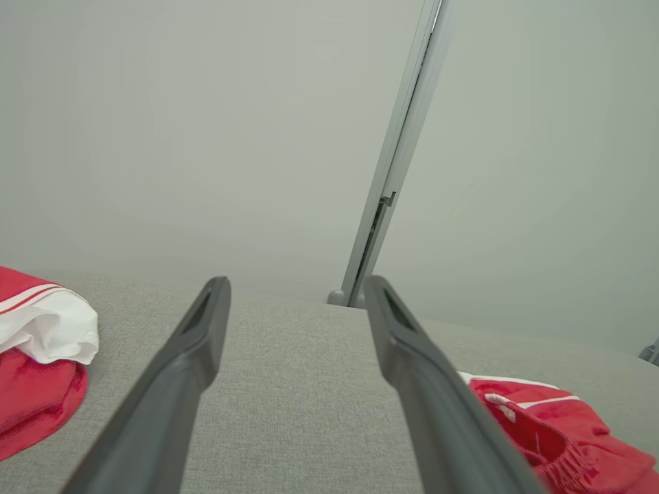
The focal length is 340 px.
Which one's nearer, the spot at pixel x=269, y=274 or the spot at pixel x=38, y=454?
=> The spot at pixel x=38, y=454.
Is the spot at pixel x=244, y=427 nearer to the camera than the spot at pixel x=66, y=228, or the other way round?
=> The spot at pixel x=244, y=427.
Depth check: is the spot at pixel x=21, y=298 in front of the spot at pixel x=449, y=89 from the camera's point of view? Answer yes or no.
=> Yes.
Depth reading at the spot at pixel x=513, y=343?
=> About 51.6 centimeters.
